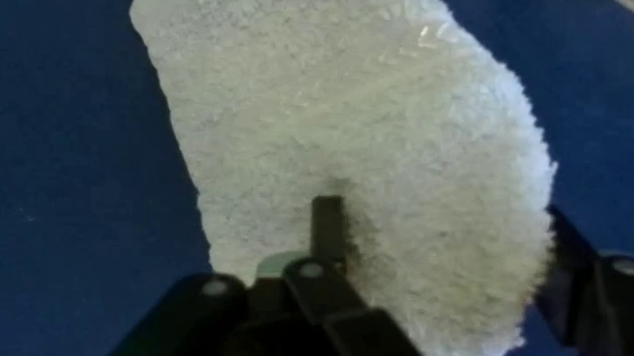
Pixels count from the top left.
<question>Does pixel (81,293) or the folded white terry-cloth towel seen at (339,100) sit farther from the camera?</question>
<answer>Pixel (81,293) is the more distant one.</answer>
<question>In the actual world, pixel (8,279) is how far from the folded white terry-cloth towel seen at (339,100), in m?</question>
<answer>It's about 0.156 m.</answer>
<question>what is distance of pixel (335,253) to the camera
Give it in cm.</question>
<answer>That's 13.6 cm.</answer>
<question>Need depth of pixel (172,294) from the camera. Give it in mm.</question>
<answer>Pixel (172,294) sits about 118 mm away.</answer>
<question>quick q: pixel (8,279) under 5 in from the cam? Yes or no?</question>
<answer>No</answer>
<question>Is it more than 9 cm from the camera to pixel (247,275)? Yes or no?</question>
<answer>Yes</answer>
